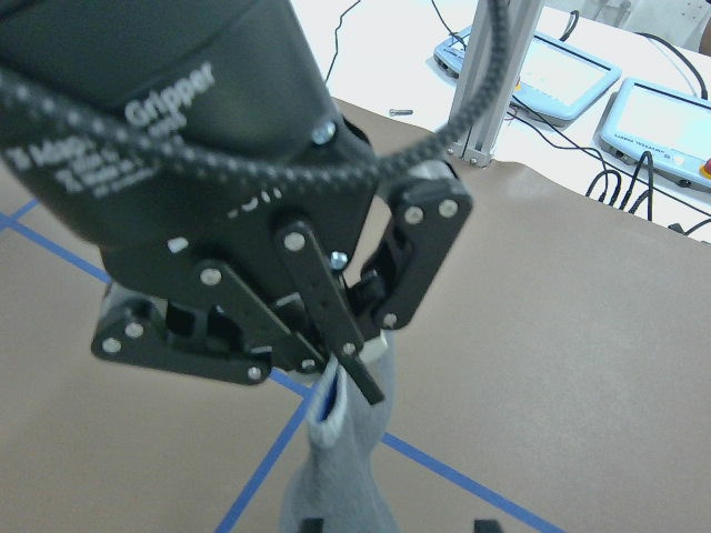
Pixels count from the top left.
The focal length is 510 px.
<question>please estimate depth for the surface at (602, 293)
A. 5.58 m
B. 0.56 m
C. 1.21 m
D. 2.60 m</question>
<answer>B</answer>
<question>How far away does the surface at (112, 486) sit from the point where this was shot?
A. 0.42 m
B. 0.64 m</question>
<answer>A</answer>
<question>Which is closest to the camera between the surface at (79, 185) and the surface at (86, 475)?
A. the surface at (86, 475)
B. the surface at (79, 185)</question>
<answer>B</answer>
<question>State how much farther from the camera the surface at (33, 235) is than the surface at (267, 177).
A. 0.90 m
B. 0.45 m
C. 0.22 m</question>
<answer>B</answer>
